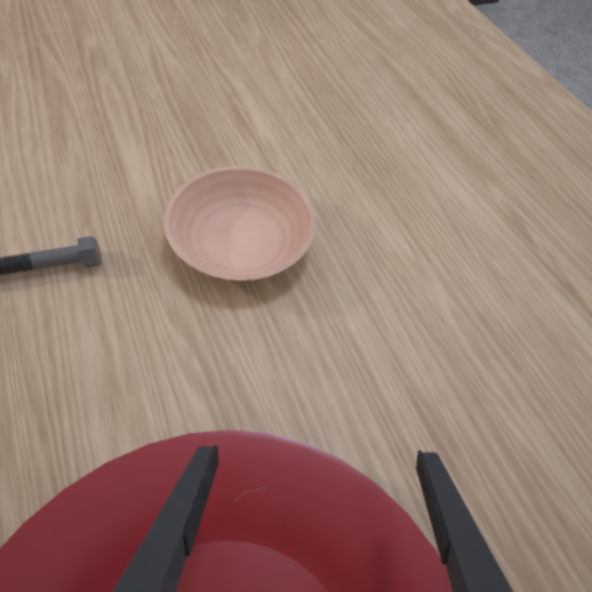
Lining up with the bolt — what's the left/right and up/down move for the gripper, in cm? 15.3 left, then 3.8 up
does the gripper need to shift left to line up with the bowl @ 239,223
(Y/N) Y.
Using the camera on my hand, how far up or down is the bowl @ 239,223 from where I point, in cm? 4.9 up
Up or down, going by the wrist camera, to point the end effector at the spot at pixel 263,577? down
